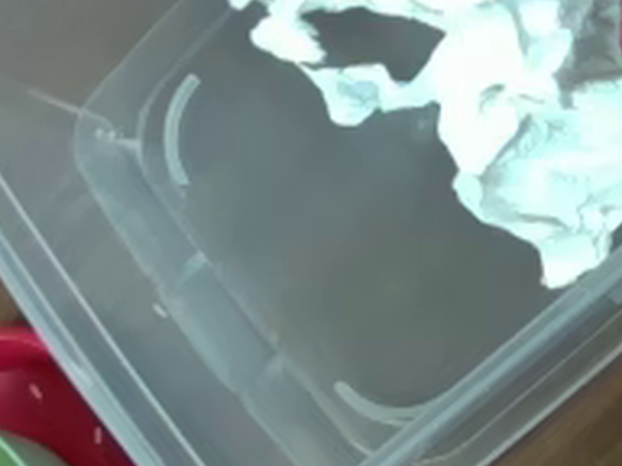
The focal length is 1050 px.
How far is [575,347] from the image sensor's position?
0.308m

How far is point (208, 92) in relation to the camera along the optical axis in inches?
14.52

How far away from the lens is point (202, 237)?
0.363m

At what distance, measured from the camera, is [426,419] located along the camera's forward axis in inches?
8.82

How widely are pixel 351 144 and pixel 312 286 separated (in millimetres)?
48

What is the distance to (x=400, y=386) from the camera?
32.9 cm

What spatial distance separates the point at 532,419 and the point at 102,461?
152 millimetres

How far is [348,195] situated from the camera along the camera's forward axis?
345mm

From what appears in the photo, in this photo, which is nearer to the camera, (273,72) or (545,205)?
(545,205)

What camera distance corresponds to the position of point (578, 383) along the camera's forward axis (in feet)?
1.014

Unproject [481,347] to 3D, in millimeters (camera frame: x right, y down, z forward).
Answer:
(53, 36, 321)

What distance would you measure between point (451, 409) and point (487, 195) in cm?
10.5

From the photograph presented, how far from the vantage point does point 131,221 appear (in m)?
0.370

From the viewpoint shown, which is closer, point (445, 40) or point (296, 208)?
point (445, 40)

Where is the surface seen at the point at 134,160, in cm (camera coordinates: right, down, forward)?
(-6.1, -2.5, 37.5)

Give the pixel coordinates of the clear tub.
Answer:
[95, 105]

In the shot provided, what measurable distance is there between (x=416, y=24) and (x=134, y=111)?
0.106m
